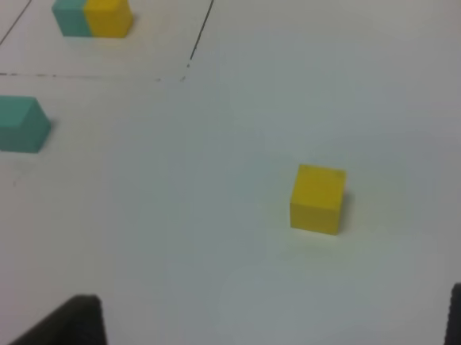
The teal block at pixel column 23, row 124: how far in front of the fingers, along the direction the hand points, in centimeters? Roughly 35.9 cm
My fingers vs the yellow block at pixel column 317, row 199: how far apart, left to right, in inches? 2.2 in to the right
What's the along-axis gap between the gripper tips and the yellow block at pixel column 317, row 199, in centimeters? Roughly 25.4 cm
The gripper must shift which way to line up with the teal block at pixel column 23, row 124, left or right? Left
